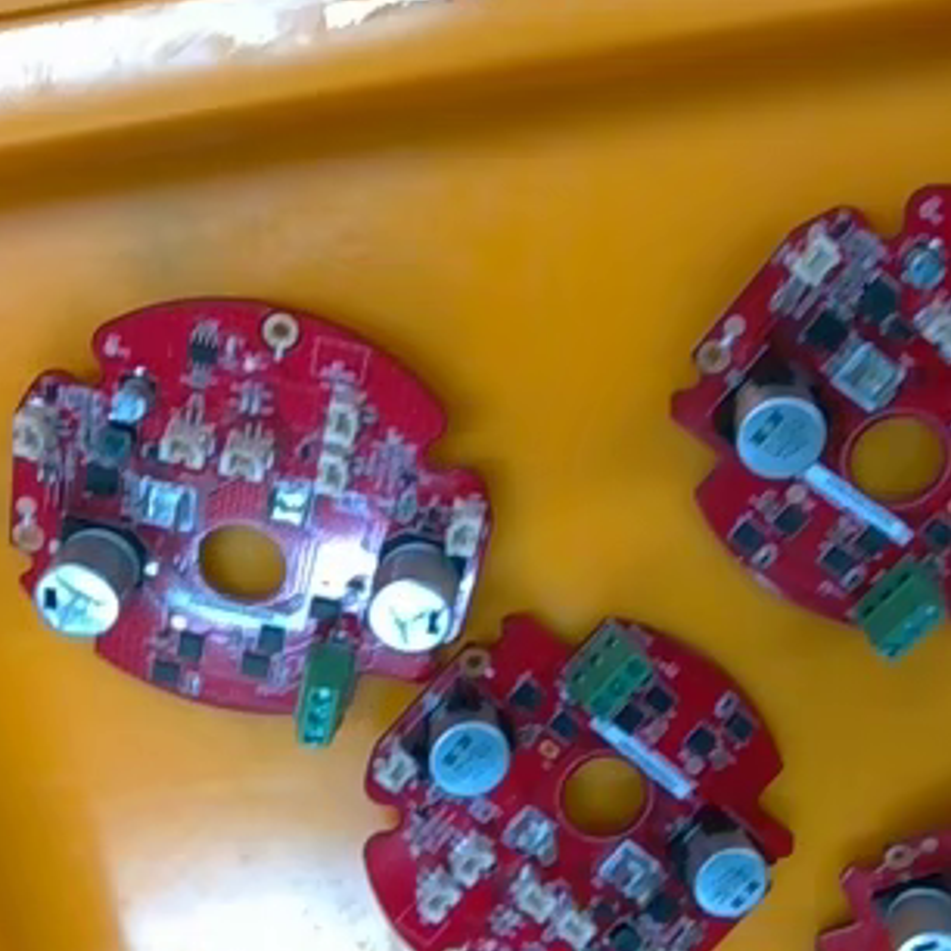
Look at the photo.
Judging from the image, the capacitor @ (91,579) is about 2.1 centimetres long.
Measured across, the capacitor @ (91,579) comes to 1.4 centimetres.
The estimated depth of the capacitor @ (91,579) from the camera is 22.4 centimetres.
The distance between the camera and the red circuit board @ (175,427) comes out to 22.4 centimetres.
